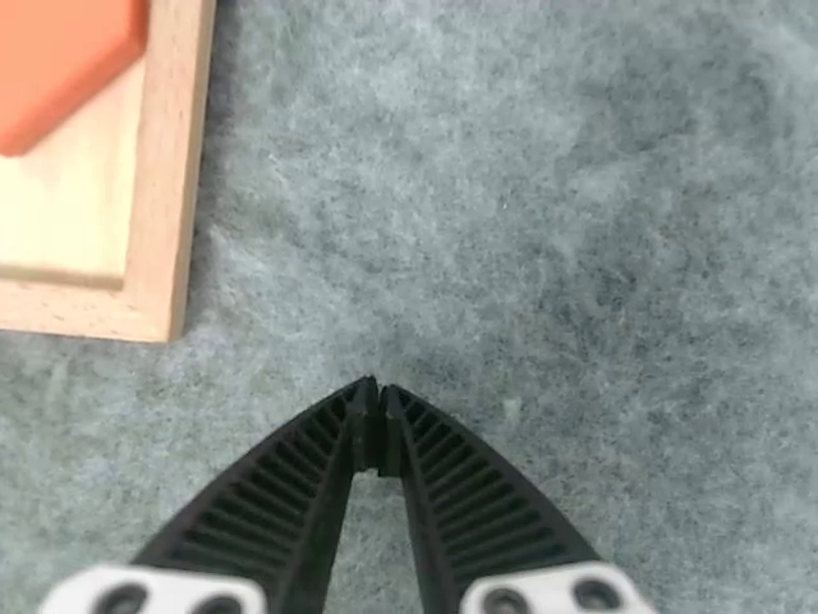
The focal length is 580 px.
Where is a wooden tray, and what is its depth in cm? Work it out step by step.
Position in the image: (97, 204)
Opposite edges: (26, 156), (197, 173)
Span in the image = √((197 - 26)² + (173 - 156)²) = 172 px
True span ≈ 3.6 cm
Distance = focal length × true span / span in the image = 580 × 3.6 / 172 = 12.1 cm
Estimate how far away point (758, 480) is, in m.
0.143
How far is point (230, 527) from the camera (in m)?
0.084
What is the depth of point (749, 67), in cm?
13.9
